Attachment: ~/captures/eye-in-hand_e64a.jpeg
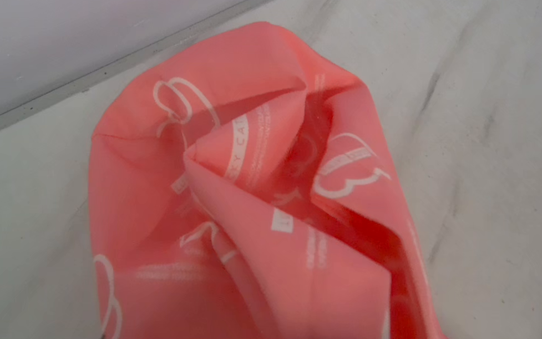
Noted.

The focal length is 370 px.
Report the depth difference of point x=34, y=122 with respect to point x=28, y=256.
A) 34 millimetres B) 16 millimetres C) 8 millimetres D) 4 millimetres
A) 34 millimetres
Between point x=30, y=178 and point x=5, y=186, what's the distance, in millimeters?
15 millimetres.
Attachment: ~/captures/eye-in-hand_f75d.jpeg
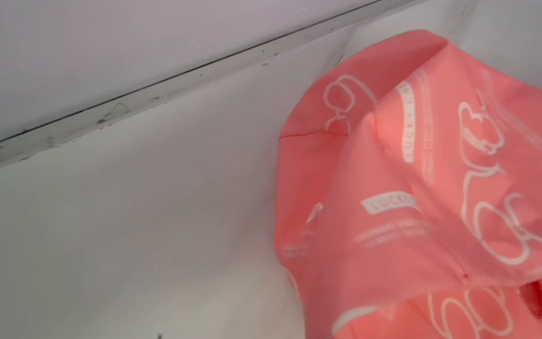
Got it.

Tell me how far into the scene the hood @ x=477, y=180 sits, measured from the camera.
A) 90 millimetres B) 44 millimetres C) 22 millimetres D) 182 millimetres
D) 182 millimetres
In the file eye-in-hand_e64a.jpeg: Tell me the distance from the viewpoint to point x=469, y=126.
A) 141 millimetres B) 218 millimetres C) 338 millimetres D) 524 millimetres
B) 218 millimetres
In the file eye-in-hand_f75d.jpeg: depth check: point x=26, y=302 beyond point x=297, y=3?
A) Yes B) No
B) No
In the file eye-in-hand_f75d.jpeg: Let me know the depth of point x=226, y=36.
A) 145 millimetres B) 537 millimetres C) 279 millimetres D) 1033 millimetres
C) 279 millimetres
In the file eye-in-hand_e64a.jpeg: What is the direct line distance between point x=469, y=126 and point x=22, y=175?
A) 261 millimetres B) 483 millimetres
A) 261 millimetres
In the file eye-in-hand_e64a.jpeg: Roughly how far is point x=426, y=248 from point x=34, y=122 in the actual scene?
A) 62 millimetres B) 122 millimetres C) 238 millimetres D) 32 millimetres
C) 238 millimetres
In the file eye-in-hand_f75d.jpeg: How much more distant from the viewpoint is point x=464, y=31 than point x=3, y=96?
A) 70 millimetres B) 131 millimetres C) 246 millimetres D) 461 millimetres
A) 70 millimetres
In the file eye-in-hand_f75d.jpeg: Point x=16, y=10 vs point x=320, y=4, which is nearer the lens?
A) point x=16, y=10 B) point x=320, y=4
A) point x=16, y=10
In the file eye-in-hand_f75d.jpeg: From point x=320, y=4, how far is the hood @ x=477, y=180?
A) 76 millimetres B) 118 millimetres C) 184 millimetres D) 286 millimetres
C) 184 millimetres
